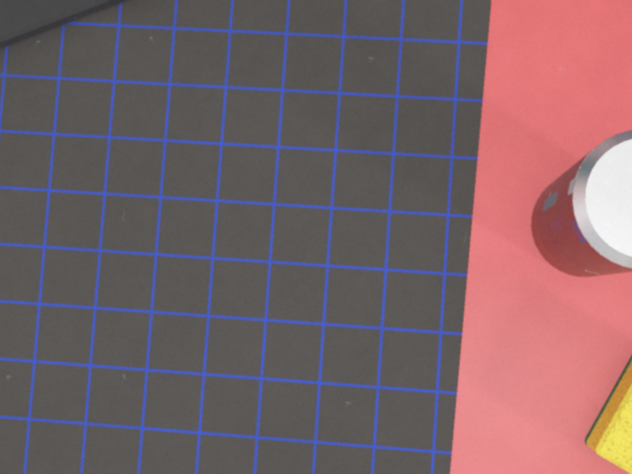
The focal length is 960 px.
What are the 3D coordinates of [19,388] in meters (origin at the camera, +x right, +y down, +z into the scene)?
(-0.156, 0.080, 0.509)

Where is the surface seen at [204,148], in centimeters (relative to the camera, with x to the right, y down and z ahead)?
(-5.9, -4.7, 50.8)

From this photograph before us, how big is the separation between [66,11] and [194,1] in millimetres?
67

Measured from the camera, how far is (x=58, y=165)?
1.689 ft

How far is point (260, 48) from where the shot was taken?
0.508 metres

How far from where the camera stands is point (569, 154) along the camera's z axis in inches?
19.24

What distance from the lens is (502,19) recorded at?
49.6 centimetres

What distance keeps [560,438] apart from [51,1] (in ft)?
1.136

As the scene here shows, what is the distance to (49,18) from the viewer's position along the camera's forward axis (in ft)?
1.667

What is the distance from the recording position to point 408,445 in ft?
1.600

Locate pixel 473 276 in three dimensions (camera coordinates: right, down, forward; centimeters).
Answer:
(8.1, 2.0, 49.0)

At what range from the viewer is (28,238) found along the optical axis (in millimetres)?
514

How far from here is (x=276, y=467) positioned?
49.3cm

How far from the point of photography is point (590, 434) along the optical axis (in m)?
0.474
